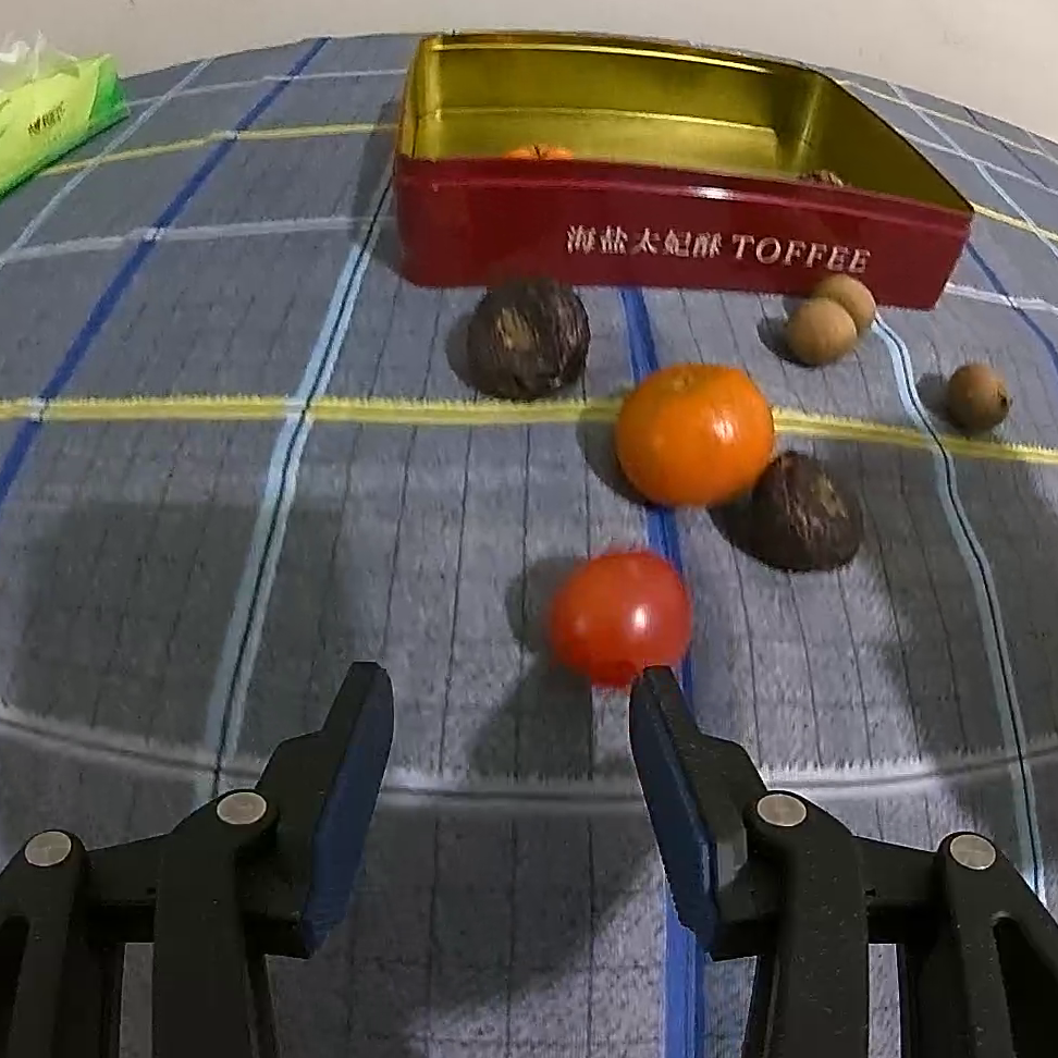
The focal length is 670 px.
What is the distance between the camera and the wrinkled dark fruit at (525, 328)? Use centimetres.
19.0 centimetres.
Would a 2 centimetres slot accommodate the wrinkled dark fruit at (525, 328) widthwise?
No.
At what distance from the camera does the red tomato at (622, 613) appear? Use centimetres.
13.6 centimetres.
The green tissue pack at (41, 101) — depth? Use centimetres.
29.8 centimetres.
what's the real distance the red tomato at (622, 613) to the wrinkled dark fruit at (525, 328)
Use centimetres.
9.3 centimetres.
